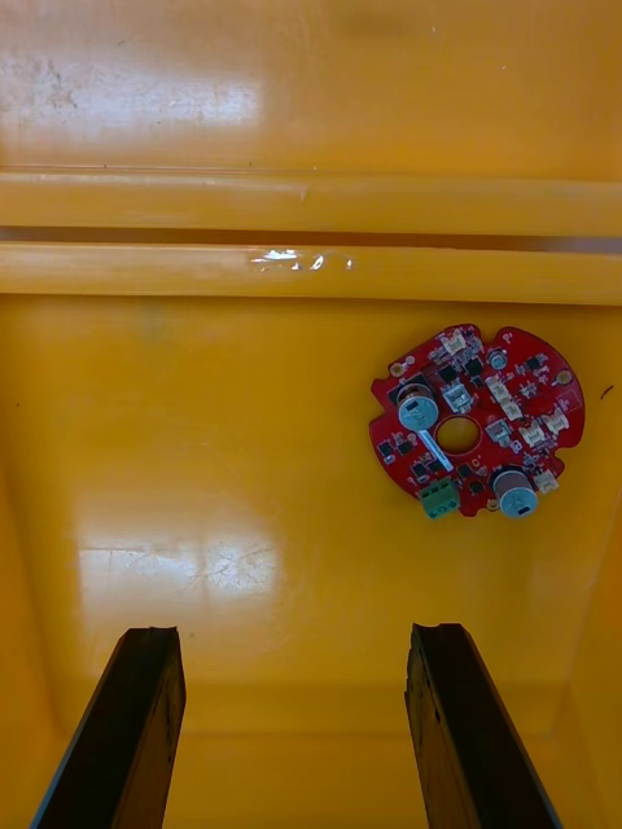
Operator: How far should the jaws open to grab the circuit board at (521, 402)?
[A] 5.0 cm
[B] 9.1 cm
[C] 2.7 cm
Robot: B
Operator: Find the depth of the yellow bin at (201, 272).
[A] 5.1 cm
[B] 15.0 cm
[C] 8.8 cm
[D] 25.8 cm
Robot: B
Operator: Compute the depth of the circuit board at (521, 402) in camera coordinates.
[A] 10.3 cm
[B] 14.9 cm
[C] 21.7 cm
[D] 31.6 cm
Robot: C
